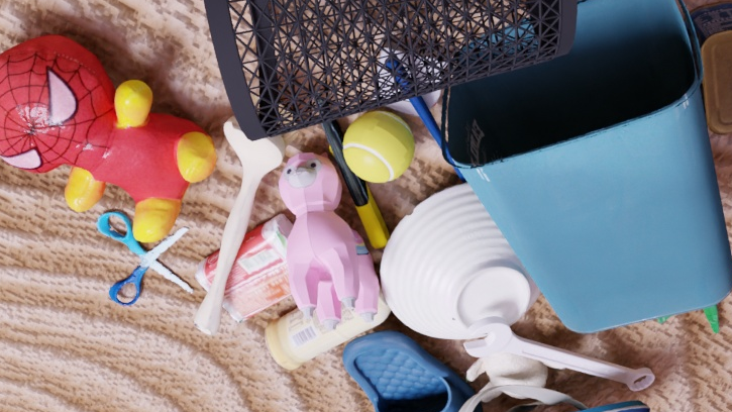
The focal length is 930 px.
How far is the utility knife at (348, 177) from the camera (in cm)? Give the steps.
Edges: (327, 119), (383, 248)
Actual span across the view ≈ 13.3 cm
Span in the image = sqrt((383 - 327)^2 + (248 - 119)^2) = 141 px
Depth = focal length * actual span / span in the image = 930 * 13.3 / 141 = 87.7 cm
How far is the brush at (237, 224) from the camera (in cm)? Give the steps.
Edges: (234, 118), (202, 332)
Actual span across the view ≈ 20.4 cm
Span in the image = sqrt((234 - 202)^2 + (332 - 118)^2) = 216 px
Depth = focal length * actual span / span in the image = 930 * 20.4 / 216 = 87.8 cm
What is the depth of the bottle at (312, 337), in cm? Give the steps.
Edges: (269, 353), (383, 295)
Actual span across the view ≈ 13.1 cm
Span in the image = sqrt((383 - 269)^2 + (353 - 295)^2) = 128 px
Depth = focal length * actual span / span in the image = 930 * 13.1 / 128 = 95.2 cm
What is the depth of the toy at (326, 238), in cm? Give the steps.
Edges: (300, 152), (337, 324)
Actual span across the view ≈ 16.6 cm
Span in the image = sqrt((337 - 300)^2 + (324 - 152)^2) = 176 px
Depth = focal length * actual span / span in the image = 930 * 16.6 / 176 = 87.7 cm
